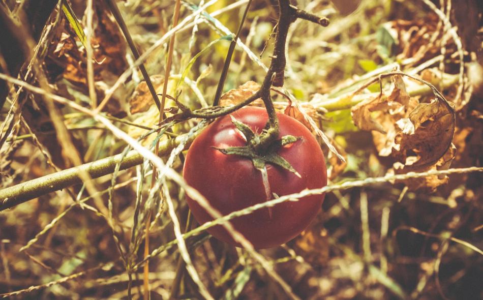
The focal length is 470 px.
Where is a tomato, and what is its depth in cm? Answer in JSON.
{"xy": [248, 180], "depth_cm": 20.6}
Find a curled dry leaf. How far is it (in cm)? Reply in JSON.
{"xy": [410, 131], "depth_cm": 26.0}
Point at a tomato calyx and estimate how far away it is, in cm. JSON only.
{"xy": [259, 151], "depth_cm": 21.0}
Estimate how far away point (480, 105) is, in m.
0.303
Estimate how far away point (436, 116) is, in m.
0.257
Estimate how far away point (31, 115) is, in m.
0.297
